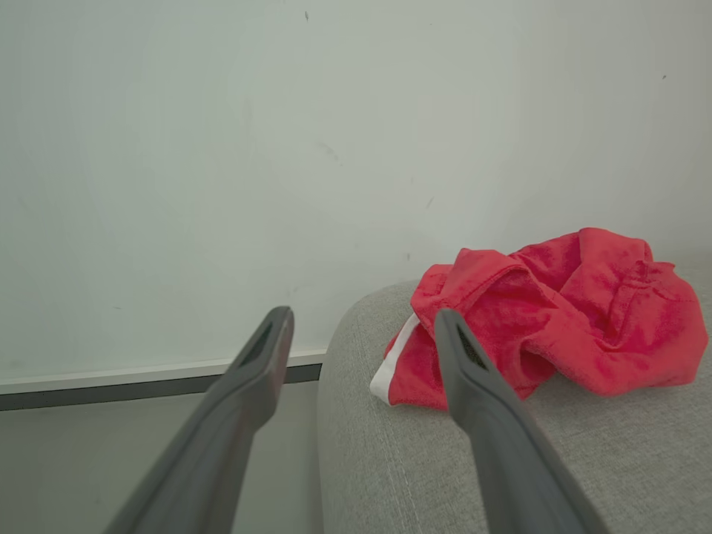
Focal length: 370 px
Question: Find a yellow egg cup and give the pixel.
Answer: Yellow egg cup not found.

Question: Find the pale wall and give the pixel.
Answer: (192, 147)

